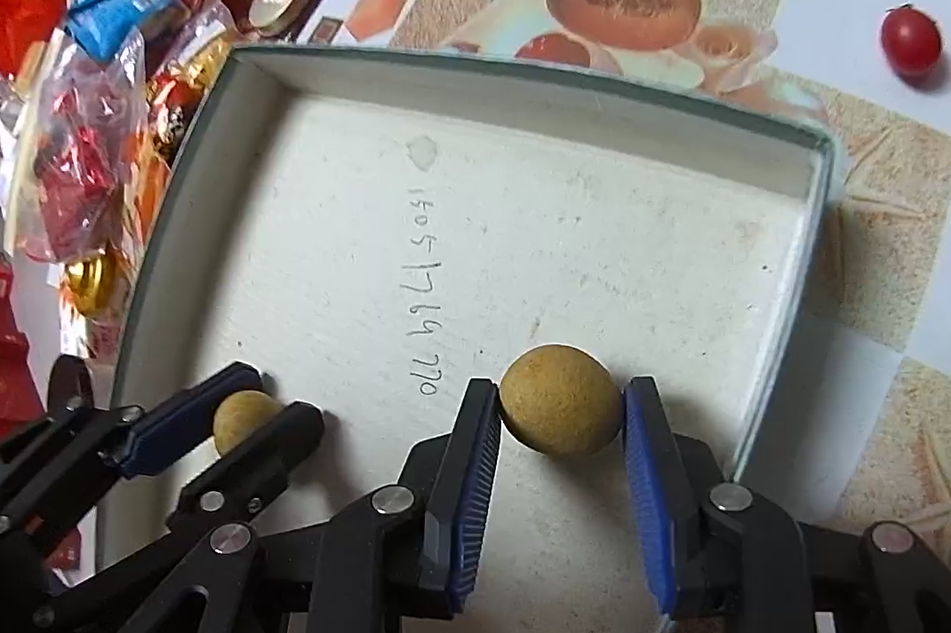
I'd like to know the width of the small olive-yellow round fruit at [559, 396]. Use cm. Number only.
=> 2.6
